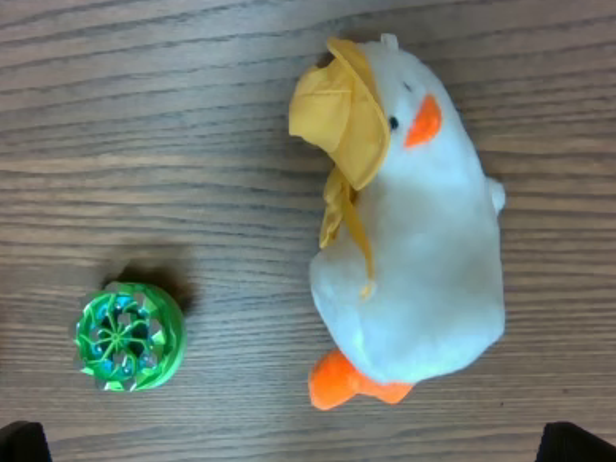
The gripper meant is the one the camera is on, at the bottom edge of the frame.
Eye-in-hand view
To grasp the yellowish-white toy at (407,286), the jaws have to slide right.
The lateral offset of the green round toy at (132,331) from the gripper fingertips is 7.1 cm to the left.
Relative to the camera, the green round toy at (132,331) sits at a depth of 23.6 cm.
In the gripper's forward direction, the gap from the tips to the yellowish-white toy at (407,286) measures 8.6 cm.
